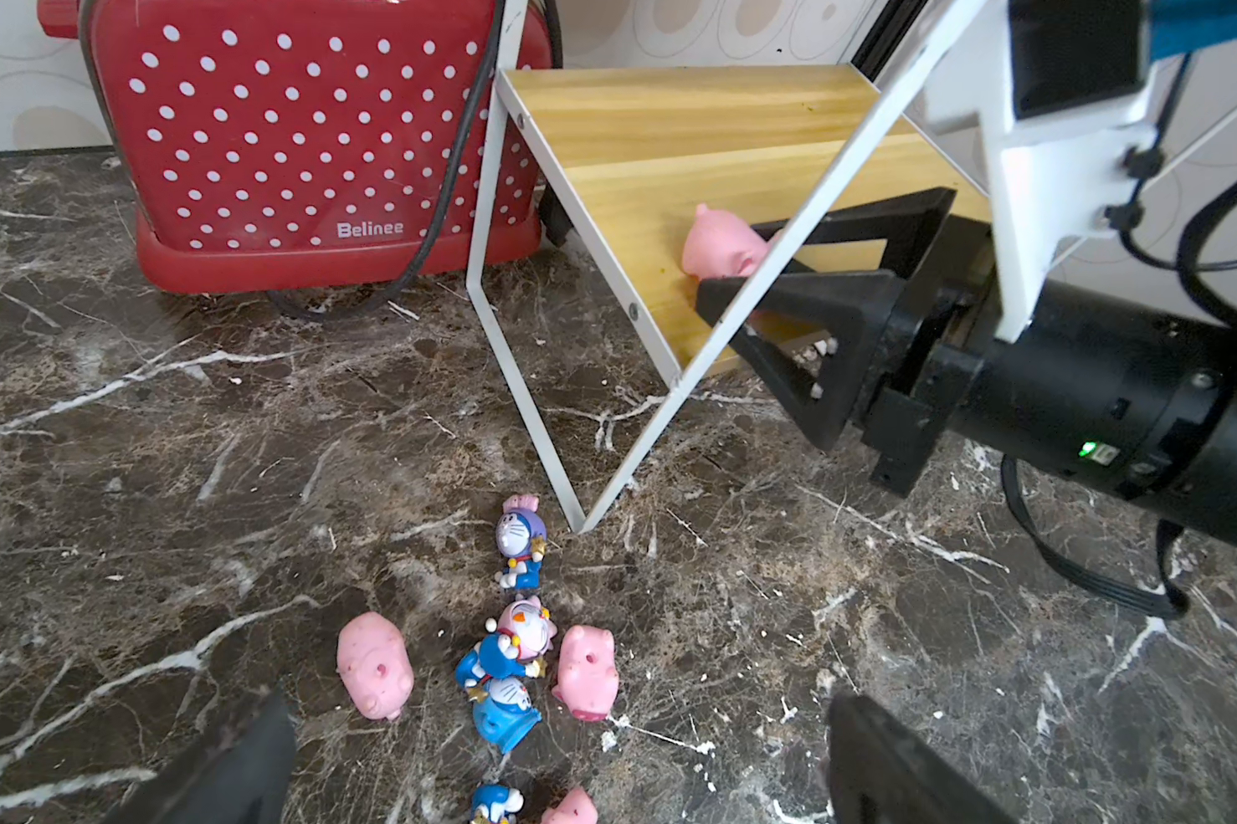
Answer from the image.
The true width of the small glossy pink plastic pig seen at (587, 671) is three centimetres.
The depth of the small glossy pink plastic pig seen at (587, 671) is twenty-nine centimetres.
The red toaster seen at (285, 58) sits twenty-eight centimetres from the camera.
